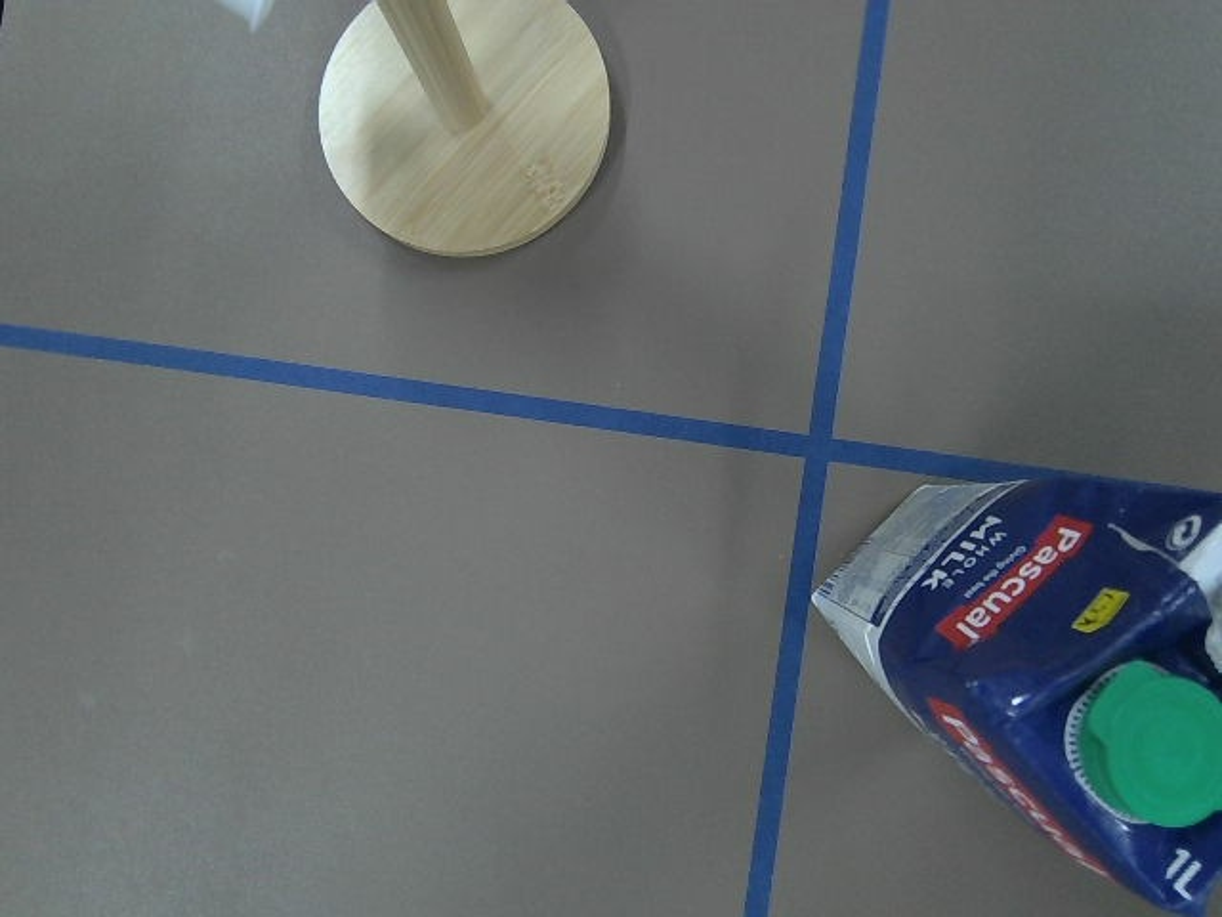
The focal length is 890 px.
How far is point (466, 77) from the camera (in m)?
0.344
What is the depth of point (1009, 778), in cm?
20.6
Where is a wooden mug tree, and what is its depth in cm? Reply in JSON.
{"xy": [464, 144], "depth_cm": 38.0}
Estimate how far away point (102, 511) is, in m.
0.393
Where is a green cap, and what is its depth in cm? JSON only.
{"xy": [1152, 726], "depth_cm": 18.1}
